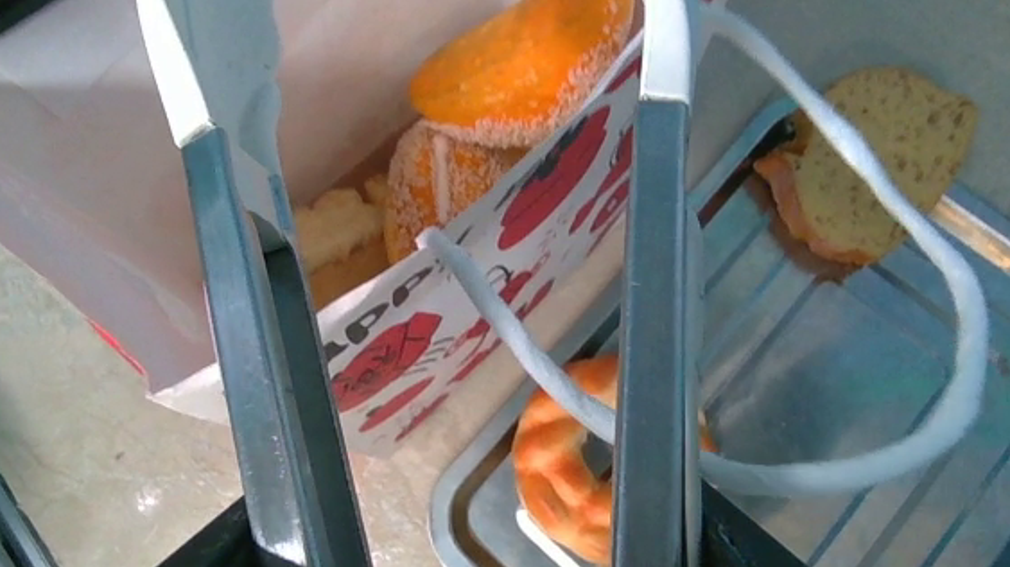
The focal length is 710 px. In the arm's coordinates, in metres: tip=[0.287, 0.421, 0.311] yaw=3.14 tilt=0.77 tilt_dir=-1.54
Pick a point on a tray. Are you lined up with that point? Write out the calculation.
Tray: at (829, 388)
Where the gripper would land if it went straight down: (500, 492)
Error right in the picture ≈ 0.183 m
Error up in the picture ≈ 0.054 m
Picture right, in the arm's axes = (cos(yaw), sin(yaw)) = (cos(3.14), sin(3.14)) = (-1.000, 0.002)
Picture up, in the arm's axes = (-sin(yaw), cos(yaw)) = (-0.002, -1.000)
Move = error right · picture right + error up · picture up = 0.183 · (-1.000, 0.002) + 0.054 · (-0.002, -1.000) = (-0.183, -0.054) m
Goal = tip + move = (0.287, 0.421) + (-0.183, -0.054) = (0.104, 0.367) m
Length of the move = √((-0.183)² + (-0.054)²) = 0.191 m
Lined up (within 0.02 m)? 0.191 ≥ 0.02, so no
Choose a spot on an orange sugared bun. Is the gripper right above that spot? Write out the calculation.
Orange sugared bun: at (526, 43)
Where the gripper would land if it went straight down: (500, 492)
Error right in the picture ≈ 0.014 m
Error up in the picture ≈ 0.167 m
Picture right, in the arm's axes = (cos(yaw), sin(yaw)) = (cos(3.14), sin(3.14)) = (-1.000, 0.002)
Picture up, in the arm's axes = (-sin(yaw), cos(yaw)) = (-0.002, -1.000)
Move = error right · picture right + error up · picture up = 0.014 · (-1.000, 0.002) + 0.167 · (-0.002, -1.000) = (-0.014, -0.167) m
Goal = tip + move = (0.287, 0.421) + (-0.014, -0.167) = (0.273, 0.254) m
Length of the move = √((-0.014)² + (-0.167)²) = 0.168 m
Lined up (within 0.02 m)? 0.168 ≥ 0.02, so no
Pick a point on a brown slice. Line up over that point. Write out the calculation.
Brown slice: at (912, 137)
Where the gripper would land if it went straight down: (500, 492)
Error right in the picture ≈ 0.231 m
Error up in the picture ≈ 0.186 m
Picture right, in the arm's axes = (cos(yaw), sin(yaw)) = (cos(3.14), sin(3.14)) = (-1.000, 0.002)
Picture up, in the arm's axes = (-sin(yaw), cos(yaw)) = (-0.002, -1.000)
Move = error right · picture right + error up · picture up = 0.231 · (-1.000, 0.002) + 0.186 · (-0.002, -1.000) = (-0.231, -0.186) m
Goal = tip + move = (0.287, 0.421) + (-0.231, -0.186) = (0.056, 0.235) m
Length of the move = √((-0.231)² + (-0.186)²) = 0.297 m
Lined up before moving (within 0.02 m)? 0.297 ≥ 0.02, so no
